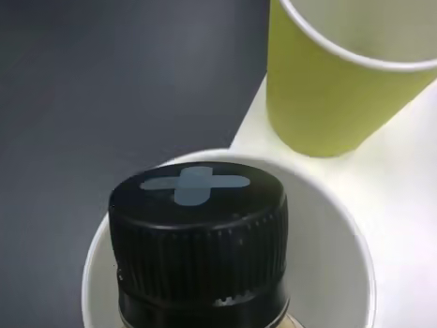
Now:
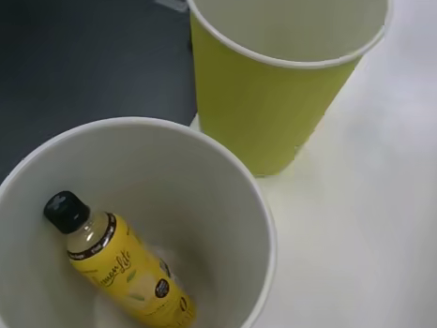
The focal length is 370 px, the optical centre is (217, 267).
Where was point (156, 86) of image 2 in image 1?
[214, 47]
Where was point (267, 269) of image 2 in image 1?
[361, 318]
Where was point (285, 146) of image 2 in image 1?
[364, 130]
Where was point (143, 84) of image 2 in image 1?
[201, 45]
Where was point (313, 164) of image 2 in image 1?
[389, 139]
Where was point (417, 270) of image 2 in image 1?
out of view
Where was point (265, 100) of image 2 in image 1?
[354, 96]
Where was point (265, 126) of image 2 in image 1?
[348, 117]
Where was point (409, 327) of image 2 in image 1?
out of view
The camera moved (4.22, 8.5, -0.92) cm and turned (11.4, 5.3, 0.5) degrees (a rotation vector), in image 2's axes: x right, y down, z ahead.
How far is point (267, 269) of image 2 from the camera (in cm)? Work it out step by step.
Same point in image 1: (361, 318)
Lens distortion: small
Without the rotation = (361, 318) rotated by (-11.4, -5.3, -0.5) degrees = (329, 392)
Disparity in y = 392 − 269 = 123 px
Pixels from centre = 392 − 267 = 125 px
Depth = (focal length × move down − pixels from centre × move ahead) ÷ disparity = (370 × 8.5 − 125 × (-0.92)) ÷ 123 = (3145 − (-115)) ÷ 123 = 3260 ÷ 123 = 26.5 cm
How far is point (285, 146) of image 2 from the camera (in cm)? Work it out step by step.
Same point in image 1: (364, 130)
Lens distortion: small
Without the rotation = (364, 130) rotated by (-11.4, -5.3, -0.5) degrees = (319, 211)
Disparity in y = 211 − 146 = 65 px
Pixels from centre = 211 − 267 = -56 px
Depth = (focal length × move down − pixels from centre × move ahead) ÷ disparity = (370 × 8.5 − (-56) × (-0.92)) ÷ 65 = (3145 − 51.52) ÷ 65 = 3093.48 ÷ 65 = 47.6 cm
